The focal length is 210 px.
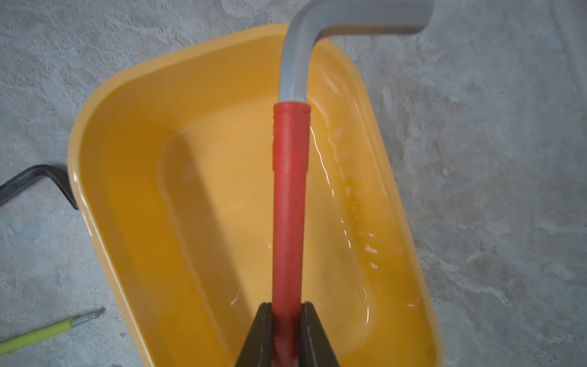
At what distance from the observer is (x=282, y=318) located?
2.97 inches

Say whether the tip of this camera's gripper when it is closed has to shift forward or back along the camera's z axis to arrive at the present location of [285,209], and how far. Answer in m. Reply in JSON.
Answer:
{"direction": "back", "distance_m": 0.024}

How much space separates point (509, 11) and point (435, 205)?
0.20 meters

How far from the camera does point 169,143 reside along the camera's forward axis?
0.17 metres

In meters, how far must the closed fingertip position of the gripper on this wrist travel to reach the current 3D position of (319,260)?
0.09

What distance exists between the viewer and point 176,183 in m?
0.17

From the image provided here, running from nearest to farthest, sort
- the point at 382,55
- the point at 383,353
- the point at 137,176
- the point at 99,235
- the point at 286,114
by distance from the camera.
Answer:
the point at 286,114, the point at 99,235, the point at 137,176, the point at 383,353, the point at 382,55

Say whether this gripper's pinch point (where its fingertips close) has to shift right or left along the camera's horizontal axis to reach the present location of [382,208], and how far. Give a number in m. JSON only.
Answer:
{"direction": "right", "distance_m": 0.062}

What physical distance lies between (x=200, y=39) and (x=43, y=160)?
0.16m

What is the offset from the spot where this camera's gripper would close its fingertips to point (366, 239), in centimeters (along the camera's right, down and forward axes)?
(6.4, -1.4, 7.1)

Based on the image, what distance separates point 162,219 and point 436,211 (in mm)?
253

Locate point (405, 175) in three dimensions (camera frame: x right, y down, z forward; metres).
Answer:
(0.116, -0.014, 0.200)

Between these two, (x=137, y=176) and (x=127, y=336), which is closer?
(x=137, y=176)

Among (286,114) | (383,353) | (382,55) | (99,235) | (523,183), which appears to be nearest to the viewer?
(286,114)

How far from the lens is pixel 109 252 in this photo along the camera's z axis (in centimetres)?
11.5

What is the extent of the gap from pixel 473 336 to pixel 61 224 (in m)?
0.40

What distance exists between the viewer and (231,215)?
177 millimetres

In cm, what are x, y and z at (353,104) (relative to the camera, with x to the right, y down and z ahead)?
(4.1, -4.9, 12.4)

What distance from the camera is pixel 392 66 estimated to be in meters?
0.20

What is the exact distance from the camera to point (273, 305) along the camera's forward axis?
0.08 m

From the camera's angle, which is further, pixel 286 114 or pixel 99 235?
pixel 99 235

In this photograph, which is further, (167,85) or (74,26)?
(74,26)

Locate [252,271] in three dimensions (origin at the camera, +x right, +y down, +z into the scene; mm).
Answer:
(-29, 65, 179)

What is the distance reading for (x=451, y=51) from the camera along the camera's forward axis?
20.4 cm

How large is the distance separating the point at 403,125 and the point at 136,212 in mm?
237

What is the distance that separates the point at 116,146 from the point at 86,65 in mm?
99

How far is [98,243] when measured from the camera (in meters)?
0.11
